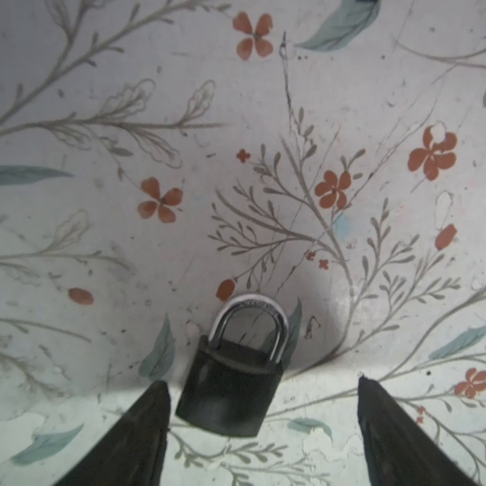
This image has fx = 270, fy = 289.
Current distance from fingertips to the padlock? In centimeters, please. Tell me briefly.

Approximately 1.3 centimetres.

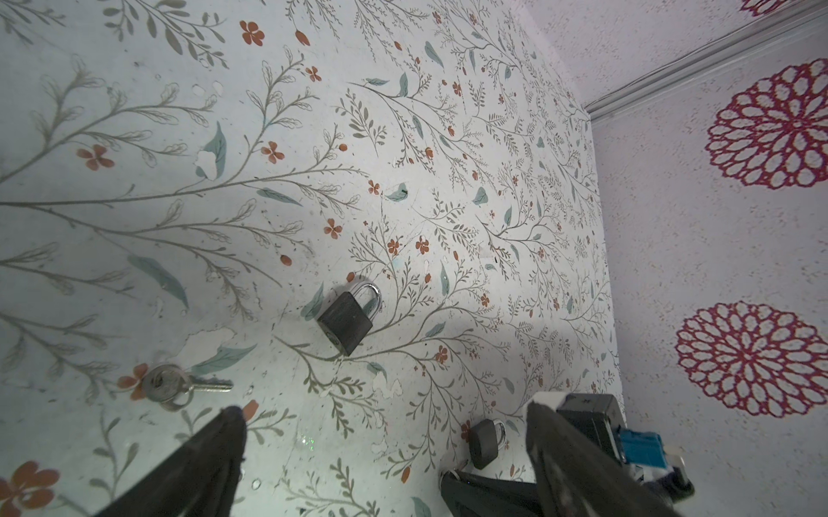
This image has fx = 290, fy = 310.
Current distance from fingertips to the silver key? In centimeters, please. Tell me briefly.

Approximately 12.1 centimetres.

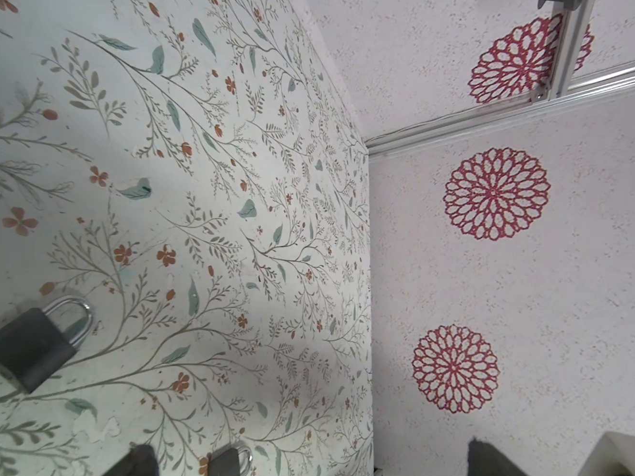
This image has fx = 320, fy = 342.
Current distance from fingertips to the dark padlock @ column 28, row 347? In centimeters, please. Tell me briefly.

Approximately 16.3 centimetres.

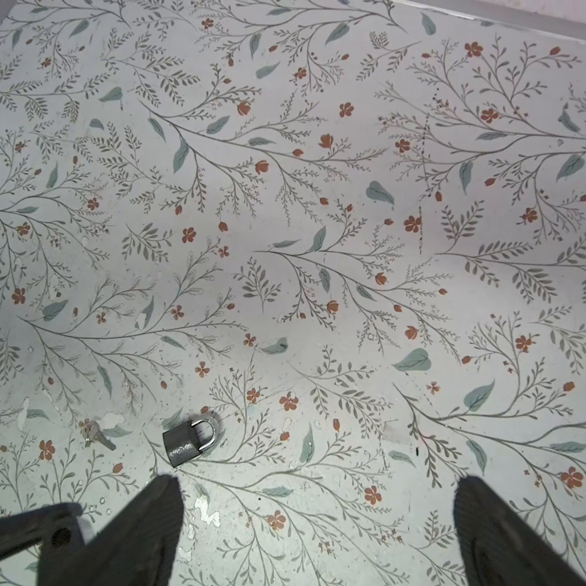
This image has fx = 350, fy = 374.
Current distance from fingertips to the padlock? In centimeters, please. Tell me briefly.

Approximately 26.7 centimetres.

